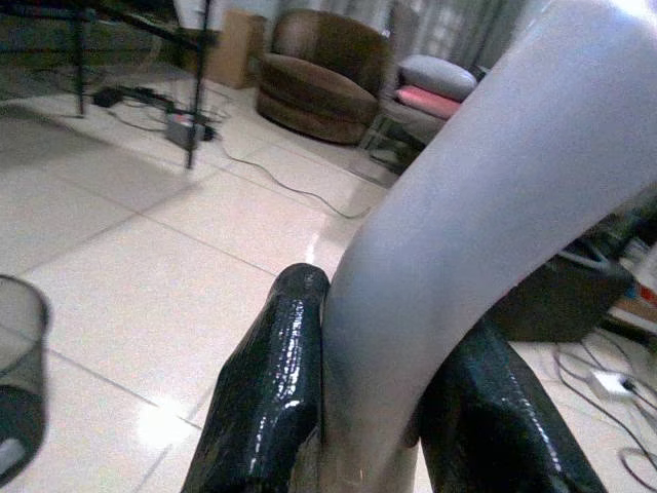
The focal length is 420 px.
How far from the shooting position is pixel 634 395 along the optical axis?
1.157m

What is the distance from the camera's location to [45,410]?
2.213 ft

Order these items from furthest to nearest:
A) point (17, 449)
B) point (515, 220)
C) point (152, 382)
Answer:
point (152, 382)
point (17, 449)
point (515, 220)

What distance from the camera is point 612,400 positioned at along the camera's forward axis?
1.138m

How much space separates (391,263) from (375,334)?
0.036 ft

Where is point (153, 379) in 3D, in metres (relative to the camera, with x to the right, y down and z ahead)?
(-0.346, 0.275, 0.834)

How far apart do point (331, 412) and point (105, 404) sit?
2.805 ft

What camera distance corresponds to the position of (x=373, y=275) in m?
0.062

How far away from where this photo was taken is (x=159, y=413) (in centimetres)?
78.3

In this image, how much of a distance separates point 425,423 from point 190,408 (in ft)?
2.763

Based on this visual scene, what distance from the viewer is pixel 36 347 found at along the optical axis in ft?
1.887

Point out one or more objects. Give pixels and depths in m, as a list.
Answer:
- pale dustpan handle (492,185): 0.056 m

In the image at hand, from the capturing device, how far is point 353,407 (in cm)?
6.7

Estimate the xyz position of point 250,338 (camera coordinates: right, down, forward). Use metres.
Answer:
(-0.011, 0.015, 0.063)

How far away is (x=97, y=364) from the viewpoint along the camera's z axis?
0.826 m

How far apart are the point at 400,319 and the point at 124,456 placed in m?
0.819

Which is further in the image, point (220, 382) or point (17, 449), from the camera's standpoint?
point (17, 449)

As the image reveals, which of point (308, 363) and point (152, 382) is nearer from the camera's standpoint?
point (308, 363)
